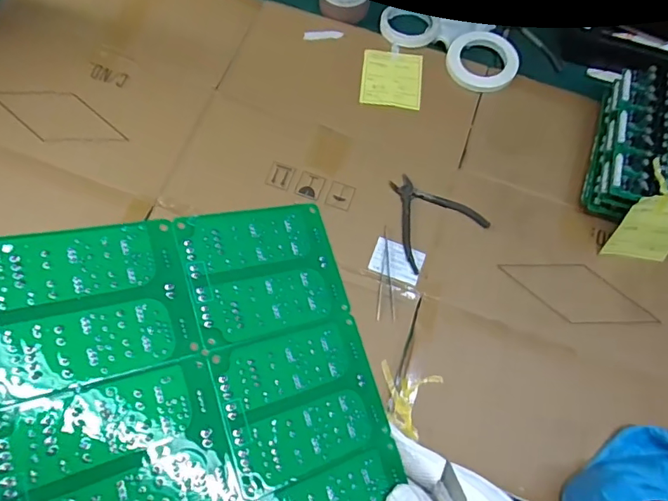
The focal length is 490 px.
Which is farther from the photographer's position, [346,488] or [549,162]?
[549,162]

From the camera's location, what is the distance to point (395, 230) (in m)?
0.690

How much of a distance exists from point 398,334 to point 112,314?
1.540 ft

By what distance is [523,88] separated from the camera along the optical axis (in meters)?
0.765

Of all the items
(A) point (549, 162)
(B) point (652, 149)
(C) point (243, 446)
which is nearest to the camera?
(C) point (243, 446)

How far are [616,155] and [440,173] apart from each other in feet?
0.762

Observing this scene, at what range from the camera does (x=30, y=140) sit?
2.332 feet

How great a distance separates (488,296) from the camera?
26.34 inches

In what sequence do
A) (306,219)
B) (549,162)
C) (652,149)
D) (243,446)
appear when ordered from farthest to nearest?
1. (549,162)
2. (652,149)
3. (306,219)
4. (243,446)

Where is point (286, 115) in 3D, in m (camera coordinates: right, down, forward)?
(-0.073, -0.208, 0.749)

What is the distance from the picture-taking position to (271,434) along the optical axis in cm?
23.5

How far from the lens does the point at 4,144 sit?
705 mm

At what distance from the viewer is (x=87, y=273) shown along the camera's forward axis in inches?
8.68

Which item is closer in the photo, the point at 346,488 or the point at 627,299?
the point at 346,488

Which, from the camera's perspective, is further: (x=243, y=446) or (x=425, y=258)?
(x=425, y=258)

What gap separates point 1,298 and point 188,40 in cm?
69.3

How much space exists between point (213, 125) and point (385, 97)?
26.7cm

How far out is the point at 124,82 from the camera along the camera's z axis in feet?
2.495

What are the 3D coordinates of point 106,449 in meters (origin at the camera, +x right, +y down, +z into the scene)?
(-0.094, 0.082, 0.201)

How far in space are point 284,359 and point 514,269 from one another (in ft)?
1.655

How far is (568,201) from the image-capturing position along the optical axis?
703 mm

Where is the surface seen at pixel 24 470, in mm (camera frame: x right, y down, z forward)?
(-118, 84, 186)

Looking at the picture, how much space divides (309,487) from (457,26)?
0.778 metres
